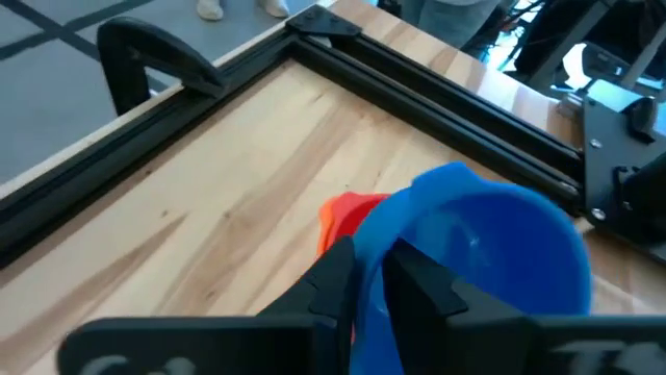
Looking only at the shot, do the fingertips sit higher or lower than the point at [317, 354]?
higher
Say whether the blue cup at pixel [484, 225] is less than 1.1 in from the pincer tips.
no
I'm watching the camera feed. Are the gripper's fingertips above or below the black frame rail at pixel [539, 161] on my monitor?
below
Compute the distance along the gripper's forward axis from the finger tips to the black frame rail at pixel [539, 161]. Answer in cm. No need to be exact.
20 cm
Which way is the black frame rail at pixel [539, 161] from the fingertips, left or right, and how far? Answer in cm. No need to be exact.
right by 17 cm
